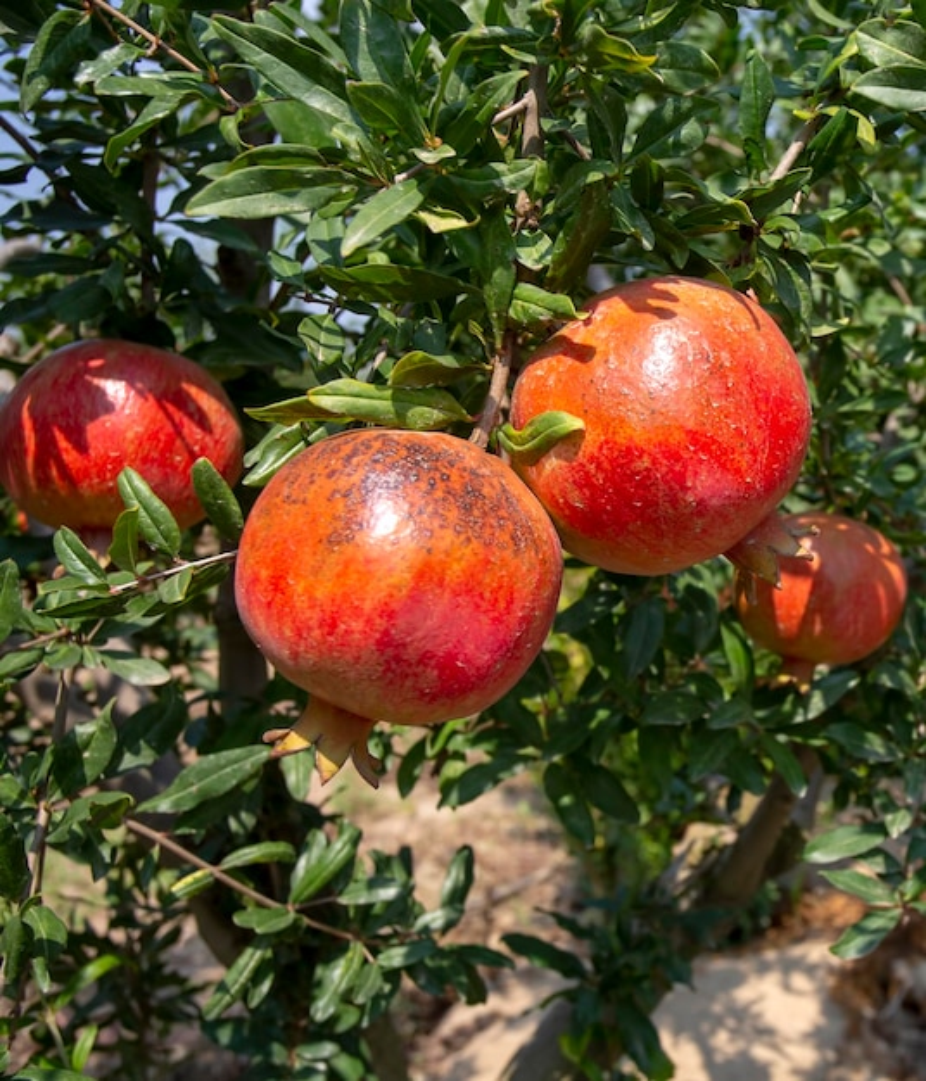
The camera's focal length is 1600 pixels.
- In terms of distance from the camera, does the ripe red pomegranate at [394, 584] exceed pixel [66, 743]? Reply YES or NO.
- NO.
- Answer this for the image: pixel [273, 928] closer to the camera than the green leaf at [270, 192]? Reply YES or NO.
- NO.
- Compute the depth of pixel [477, 204] in camera coordinates. In inches, please.
- The estimated depth of pixel [477, 204] from the camera is 19.0 inches.
- Find the real distance, not the image one, between the ripe red pomegranate at [394, 584] and the green leaf at [270, 192]. In inches, please.
- The estimated distance from the green leaf at [270, 192] to the ripe red pomegranate at [394, 584] is 5.0 inches.
- Can you estimate how far pixel [273, 928] is from pixel [311, 582]? In inches, please.
- The straight-line distance between pixel [311, 582] and pixel [273, 928] is 11.9 inches.
